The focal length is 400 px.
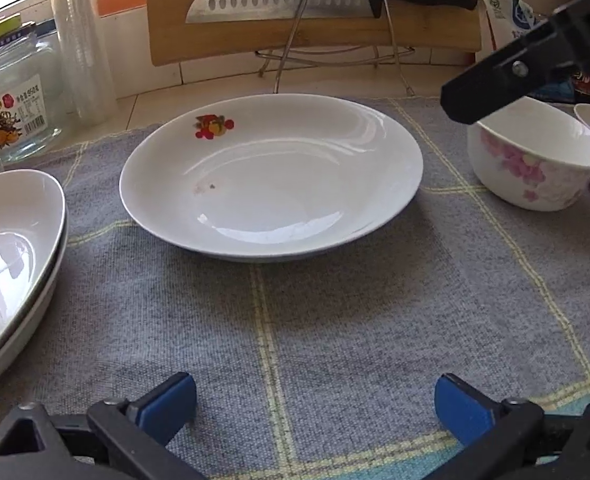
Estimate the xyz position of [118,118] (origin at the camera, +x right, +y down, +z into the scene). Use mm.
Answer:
(-186, -131, 373)

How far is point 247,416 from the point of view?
14.2 cm

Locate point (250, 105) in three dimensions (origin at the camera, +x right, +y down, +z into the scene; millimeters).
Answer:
(-35, -104, 293)

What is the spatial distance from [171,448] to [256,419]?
3.6cm

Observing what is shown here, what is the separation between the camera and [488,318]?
0.172 meters

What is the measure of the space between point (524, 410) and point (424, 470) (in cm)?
5.9

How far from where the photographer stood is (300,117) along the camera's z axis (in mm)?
290

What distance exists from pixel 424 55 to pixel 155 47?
1.136 ft

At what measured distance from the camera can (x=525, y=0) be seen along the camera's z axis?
42.9cm

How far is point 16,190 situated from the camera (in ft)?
0.707

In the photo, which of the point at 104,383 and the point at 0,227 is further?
the point at 0,227

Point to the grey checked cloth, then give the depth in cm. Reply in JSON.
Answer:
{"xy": [347, 310], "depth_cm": 18.0}

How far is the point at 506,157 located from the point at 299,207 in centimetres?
12.9

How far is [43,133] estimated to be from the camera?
33.0 cm

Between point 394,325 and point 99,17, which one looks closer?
point 394,325

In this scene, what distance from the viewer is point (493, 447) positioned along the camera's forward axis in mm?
65

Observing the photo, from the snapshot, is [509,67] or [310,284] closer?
[509,67]

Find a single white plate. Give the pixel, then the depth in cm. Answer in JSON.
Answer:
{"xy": [271, 176], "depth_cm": 26.0}

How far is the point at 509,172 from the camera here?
0.212 m
